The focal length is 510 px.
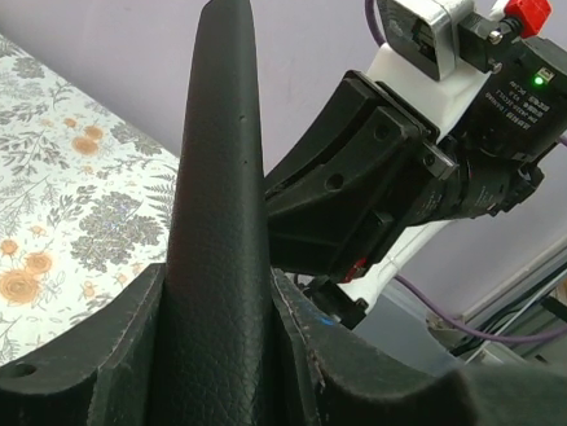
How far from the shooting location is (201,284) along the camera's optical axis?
0.11 metres

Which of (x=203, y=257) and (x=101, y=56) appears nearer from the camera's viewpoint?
(x=203, y=257)

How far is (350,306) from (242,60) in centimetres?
40.1

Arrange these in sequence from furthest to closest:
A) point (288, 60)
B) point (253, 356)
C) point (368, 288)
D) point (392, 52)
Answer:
point (288, 60) → point (368, 288) → point (392, 52) → point (253, 356)

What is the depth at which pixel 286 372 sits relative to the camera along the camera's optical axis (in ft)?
0.24

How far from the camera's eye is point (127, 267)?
0.62m

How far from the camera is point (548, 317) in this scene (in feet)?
3.55

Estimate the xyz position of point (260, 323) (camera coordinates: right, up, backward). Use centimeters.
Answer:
(-0.4, -2.1, -9.8)

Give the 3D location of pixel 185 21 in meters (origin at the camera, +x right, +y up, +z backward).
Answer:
(-0.149, 0.291, -0.760)

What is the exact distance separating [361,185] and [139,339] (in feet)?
0.60

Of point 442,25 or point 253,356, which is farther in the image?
point 442,25

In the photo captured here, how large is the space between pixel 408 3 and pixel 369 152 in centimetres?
6.8

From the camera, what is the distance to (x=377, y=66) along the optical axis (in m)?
0.28

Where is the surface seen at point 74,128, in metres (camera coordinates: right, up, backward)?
(-0.322, 0.130, -0.751)

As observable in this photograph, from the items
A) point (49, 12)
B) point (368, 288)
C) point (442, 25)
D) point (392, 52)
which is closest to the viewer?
point (442, 25)

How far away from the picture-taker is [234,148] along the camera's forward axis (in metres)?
0.14

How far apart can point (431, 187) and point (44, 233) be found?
1.608ft

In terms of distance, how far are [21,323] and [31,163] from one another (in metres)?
0.25

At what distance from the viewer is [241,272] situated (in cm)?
11.4

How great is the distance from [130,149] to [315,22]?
0.34 m

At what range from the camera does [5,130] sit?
67.7cm

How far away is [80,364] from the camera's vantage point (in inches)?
2.87
